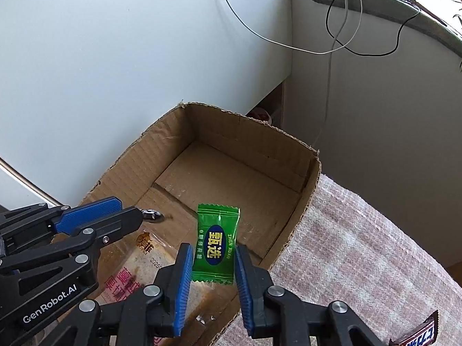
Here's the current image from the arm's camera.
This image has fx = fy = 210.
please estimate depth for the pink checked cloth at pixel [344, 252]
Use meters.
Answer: 0.174 meters
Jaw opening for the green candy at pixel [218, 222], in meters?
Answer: 0.022 meters
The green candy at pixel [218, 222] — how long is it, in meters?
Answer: 0.045 meters
